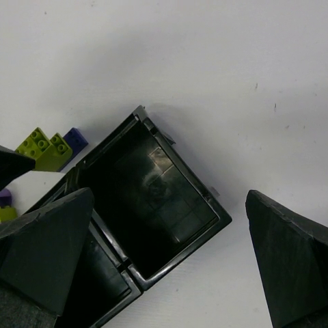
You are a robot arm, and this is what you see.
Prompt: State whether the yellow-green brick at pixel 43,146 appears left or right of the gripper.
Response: left

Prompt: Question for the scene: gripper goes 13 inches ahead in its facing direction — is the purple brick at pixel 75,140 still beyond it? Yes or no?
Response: no

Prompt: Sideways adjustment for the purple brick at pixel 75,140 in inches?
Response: 5.5 inches to the left

